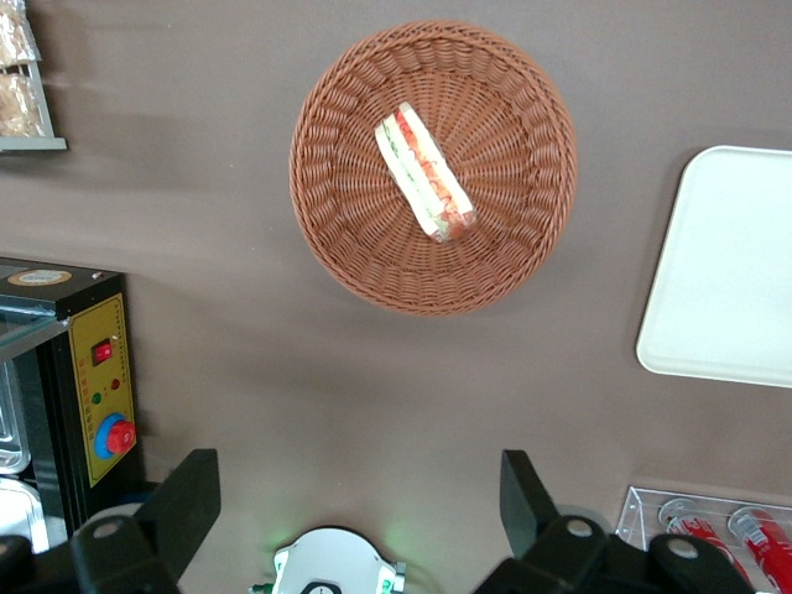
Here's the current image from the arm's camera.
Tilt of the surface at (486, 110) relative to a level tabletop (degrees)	2
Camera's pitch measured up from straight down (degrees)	19
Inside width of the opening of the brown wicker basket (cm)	27.6
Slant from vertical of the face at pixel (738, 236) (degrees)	89
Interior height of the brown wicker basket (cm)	4.5
